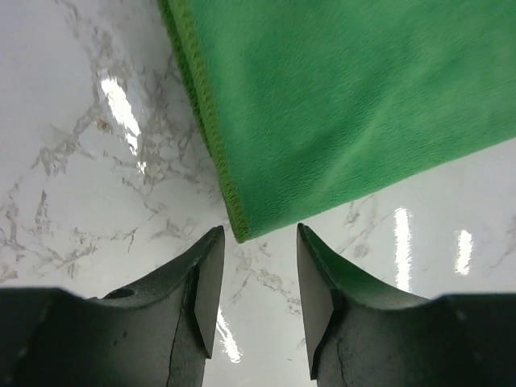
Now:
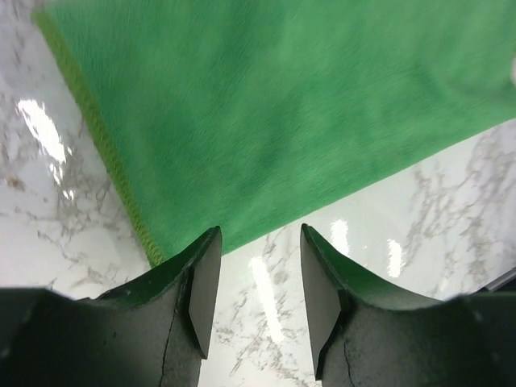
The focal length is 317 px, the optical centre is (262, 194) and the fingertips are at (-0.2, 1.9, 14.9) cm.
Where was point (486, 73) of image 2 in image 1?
out of view
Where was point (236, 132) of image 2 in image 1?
[337, 61]
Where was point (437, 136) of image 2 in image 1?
out of view
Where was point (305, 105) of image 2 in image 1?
[420, 32]
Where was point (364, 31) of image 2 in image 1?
out of view
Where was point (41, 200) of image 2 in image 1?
[127, 145]
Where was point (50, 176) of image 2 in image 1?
[136, 120]
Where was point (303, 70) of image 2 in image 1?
out of view
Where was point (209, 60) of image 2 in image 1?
out of view
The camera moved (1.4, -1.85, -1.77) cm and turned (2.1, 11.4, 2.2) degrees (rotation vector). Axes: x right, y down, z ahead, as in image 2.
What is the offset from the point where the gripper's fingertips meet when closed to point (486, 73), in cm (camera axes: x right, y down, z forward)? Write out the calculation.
Match in image 1: out of view, so can't triangulate
Depth ≈ 23.6 cm
Right of the camera ≈ 16.9 cm
Down from the camera ≈ -9.1 cm
From the fingertips = (right, down, depth) - fingertips = (16.9, -9.1, 23.6) - (-0.2, 1.9, 14.9) = (17.1, -11.0, 8.7) cm
Between the fingers? no
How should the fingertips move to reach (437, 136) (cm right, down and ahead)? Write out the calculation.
Match in image 1: out of view, so can't triangulate
Depth ≈ 23.0 cm
Right of the camera = (x - centre x) · depth / focal length = (437 - 262) · 23.0 / 317 = 12.7 cm
Down from the camera = (y - centre y) · depth / focal length = (136 - 194) · 23.0 / 317 = -4.2 cm
From the fingertips = (right, down, depth) - fingertips = (12.7, -4.2, 23.0) - (-0.2, 1.9, 14.9) = (12.9, -6.1, 8.1) cm
Between the fingers? no
